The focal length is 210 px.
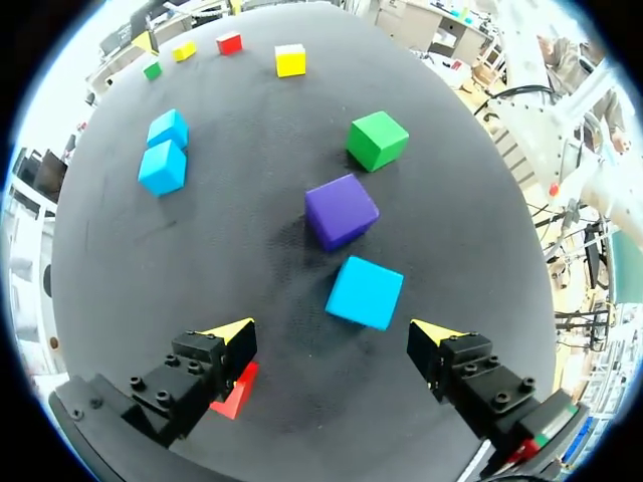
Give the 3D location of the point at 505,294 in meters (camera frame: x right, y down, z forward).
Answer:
(0.156, 0.044, 0.138)

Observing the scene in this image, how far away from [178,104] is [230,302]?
0.774 feet

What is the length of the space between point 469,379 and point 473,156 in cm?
21.0

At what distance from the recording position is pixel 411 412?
0.110m

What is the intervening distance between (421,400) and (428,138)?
0.223m

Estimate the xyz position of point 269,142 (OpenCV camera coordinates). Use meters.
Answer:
(-0.049, -0.083, 0.149)

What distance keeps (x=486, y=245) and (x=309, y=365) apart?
0.167m

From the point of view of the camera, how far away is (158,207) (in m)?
0.129

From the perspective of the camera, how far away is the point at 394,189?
149 mm

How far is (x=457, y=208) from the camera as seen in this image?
0.497ft

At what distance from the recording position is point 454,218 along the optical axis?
0.488 ft

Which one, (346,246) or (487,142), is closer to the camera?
(346,246)

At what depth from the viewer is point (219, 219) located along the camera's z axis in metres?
0.132

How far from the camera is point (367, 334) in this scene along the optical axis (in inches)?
4.85

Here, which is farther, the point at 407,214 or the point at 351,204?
the point at 407,214

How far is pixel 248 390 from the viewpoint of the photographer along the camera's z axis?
98 millimetres

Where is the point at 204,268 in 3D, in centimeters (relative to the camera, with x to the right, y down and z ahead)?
(-8.5, 1.5, 12.3)

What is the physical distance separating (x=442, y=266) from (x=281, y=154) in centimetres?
14.6

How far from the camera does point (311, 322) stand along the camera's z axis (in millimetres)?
122

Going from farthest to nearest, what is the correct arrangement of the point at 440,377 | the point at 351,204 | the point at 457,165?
the point at 457,165, the point at 351,204, the point at 440,377

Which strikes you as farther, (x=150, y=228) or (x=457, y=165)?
(x=457, y=165)

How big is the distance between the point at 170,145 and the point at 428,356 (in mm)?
211

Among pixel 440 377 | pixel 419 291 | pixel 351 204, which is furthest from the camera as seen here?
pixel 419 291
